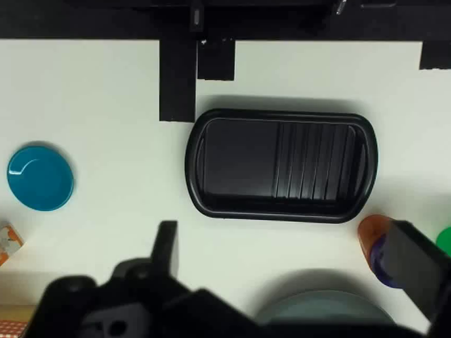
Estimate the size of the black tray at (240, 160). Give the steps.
Actual span: about 25.6 cm
Edges: (185, 162), (376, 169)
Span in pixels = sqrt((376 - 185)^2 + (169 - 162)^2) = 191 px
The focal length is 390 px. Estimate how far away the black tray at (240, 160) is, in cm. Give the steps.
Depth = focal length * actual span / span in pixels = 390 * 25.6 / 191 = 52.3 cm
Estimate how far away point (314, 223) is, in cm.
57.1
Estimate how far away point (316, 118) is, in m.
0.502
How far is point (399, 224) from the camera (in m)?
0.150
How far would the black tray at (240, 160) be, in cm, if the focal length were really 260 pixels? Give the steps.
Depth = focal length * actual span / span in pixels = 260 * 25.6 / 191 = 34.8 cm
